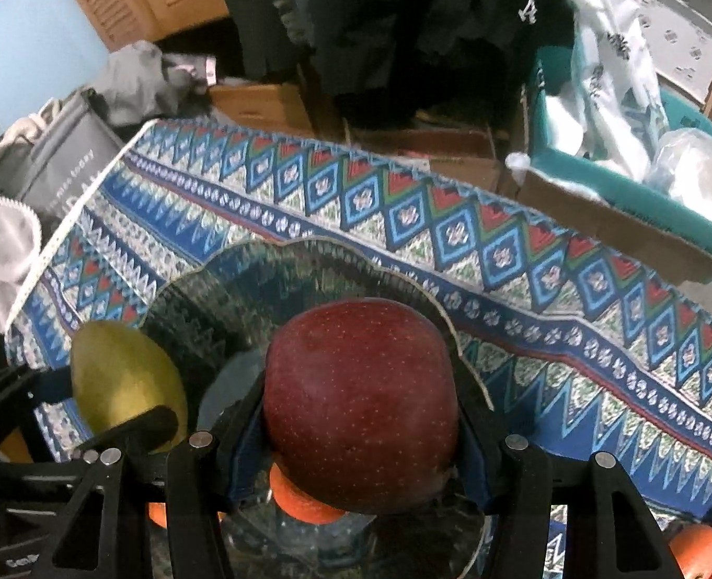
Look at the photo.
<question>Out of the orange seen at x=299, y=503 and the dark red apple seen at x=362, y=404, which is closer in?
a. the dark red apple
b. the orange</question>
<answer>a.</answer>
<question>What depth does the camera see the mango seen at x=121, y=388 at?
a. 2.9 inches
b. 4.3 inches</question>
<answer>b.</answer>
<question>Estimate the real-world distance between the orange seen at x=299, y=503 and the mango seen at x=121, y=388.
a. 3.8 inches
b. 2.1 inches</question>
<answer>a.</answer>
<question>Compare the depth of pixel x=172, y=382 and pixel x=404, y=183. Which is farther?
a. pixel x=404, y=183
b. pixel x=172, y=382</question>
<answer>a.</answer>
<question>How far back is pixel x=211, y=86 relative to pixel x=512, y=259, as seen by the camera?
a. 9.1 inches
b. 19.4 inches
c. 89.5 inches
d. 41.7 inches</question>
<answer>b.</answer>
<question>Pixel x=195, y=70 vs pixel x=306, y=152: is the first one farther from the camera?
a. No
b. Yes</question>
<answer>b.</answer>
